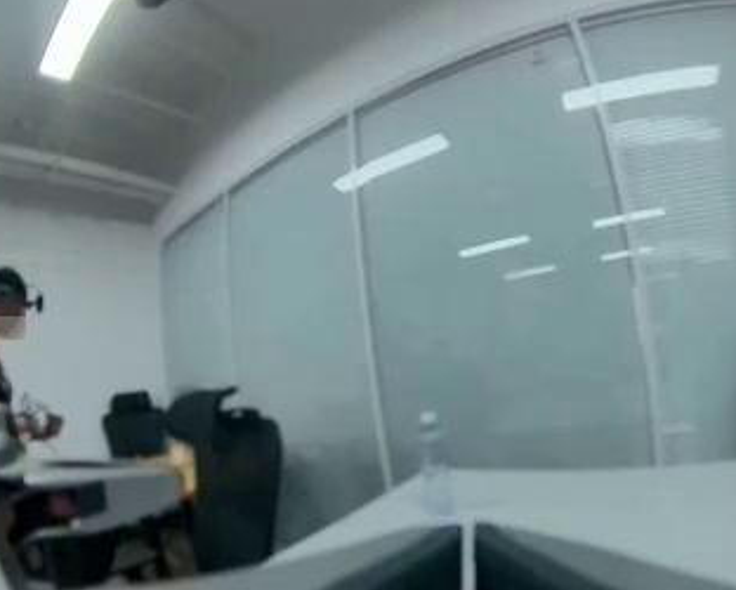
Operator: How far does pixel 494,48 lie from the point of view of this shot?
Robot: The camera sees pixel 494,48 at a depth of 1.340 metres.
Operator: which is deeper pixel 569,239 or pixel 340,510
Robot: From the camera's viewpoint, the farther of pixel 569,239 and pixel 340,510 is pixel 340,510.
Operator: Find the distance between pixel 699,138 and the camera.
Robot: The camera is separated from pixel 699,138 by 0.823 metres.
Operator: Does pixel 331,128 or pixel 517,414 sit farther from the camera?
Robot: Between pixel 331,128 and pixel 517,414, the one lying at greater depth is pixel 331,128.
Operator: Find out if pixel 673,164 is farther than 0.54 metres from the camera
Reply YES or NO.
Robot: YES.
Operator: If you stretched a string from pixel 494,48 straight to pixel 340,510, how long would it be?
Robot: The distance of pixel 494,48 from pixel 340,510 is about 2.245 metres.
